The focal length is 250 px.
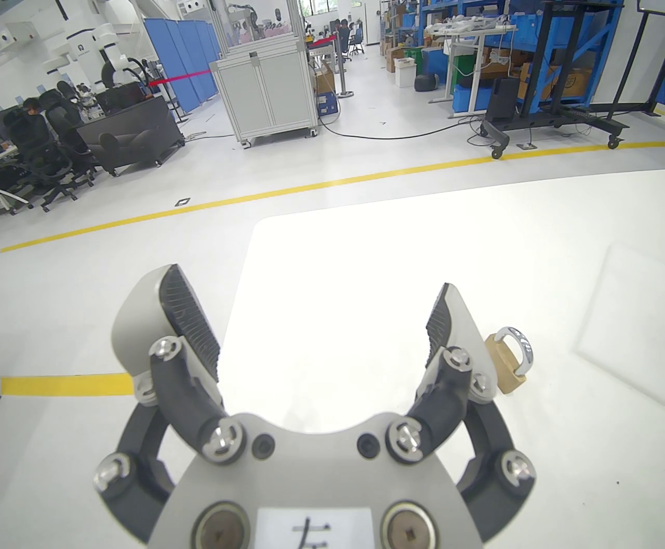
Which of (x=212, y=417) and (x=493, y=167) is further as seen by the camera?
(x=493, y=167)

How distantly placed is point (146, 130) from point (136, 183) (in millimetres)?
626

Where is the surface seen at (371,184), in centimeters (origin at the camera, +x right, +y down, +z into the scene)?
(35.3, -65.8, 181.5)

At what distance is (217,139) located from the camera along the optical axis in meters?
3.33

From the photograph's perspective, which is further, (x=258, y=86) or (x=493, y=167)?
(x=258, y=86)

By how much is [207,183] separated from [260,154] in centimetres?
66.1

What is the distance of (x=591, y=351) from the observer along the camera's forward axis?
0.734 feet

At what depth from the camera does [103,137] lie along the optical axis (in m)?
2.63

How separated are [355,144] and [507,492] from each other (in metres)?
2.67

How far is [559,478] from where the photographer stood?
169mm

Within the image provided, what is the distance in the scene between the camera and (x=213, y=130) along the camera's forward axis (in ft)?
11.90

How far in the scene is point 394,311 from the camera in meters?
0.29

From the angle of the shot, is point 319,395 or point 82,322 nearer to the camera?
point 319,395

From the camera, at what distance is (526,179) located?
1.51 meters

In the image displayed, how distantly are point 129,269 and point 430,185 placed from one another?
211.8cm

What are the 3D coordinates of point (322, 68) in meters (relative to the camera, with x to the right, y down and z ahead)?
(-0.011, -2.618, 3.051)

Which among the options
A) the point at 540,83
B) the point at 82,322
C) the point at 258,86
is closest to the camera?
the point at 82,322

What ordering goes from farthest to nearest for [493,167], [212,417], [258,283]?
[493,167] > [258,283] > [212,417]

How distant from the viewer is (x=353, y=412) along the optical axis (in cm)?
22.9

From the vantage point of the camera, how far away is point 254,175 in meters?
2.29

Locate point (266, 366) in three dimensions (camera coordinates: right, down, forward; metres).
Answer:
(-0.063, 0.101, 0.274)

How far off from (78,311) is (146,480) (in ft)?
6.63

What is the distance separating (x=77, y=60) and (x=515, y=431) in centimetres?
435.7
